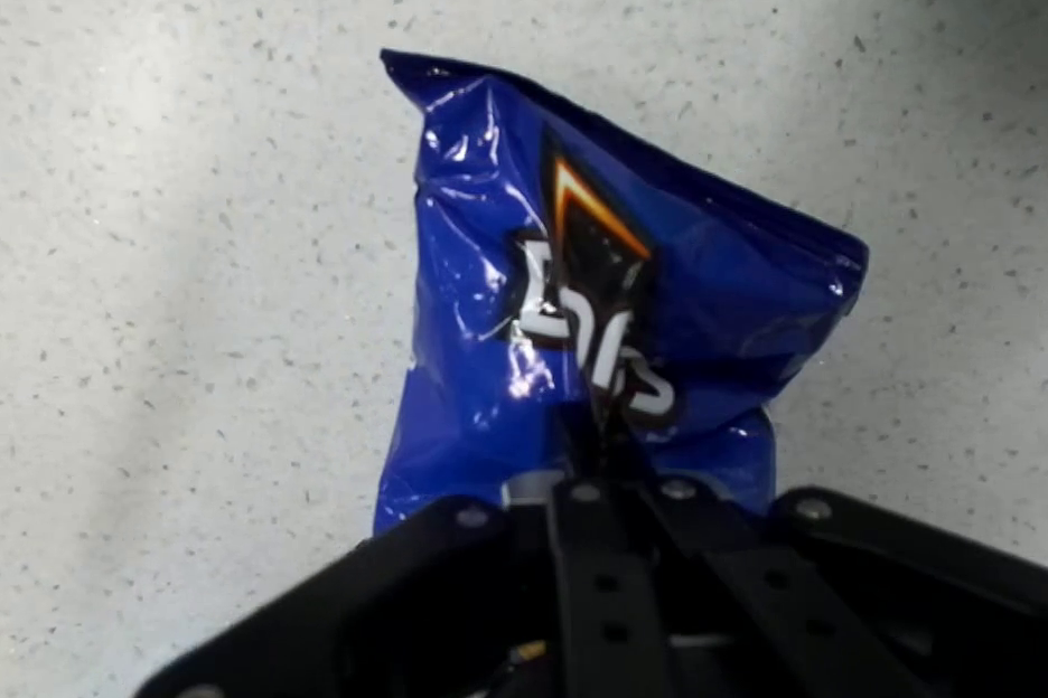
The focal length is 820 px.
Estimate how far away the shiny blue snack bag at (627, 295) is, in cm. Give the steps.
Physical span: about 8.2 cm
Opposite edges: (417, 292), (855, 299)
Apparent span = sqrt((855 - 417)^2 + (299 - 292)^2) = 438 px
Depth = focal length * physical span / apparent span = 820 * 8.2 / 438 = 15.4 cm
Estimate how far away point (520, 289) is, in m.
0.16
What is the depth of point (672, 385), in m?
0.16
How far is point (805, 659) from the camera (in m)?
0.08
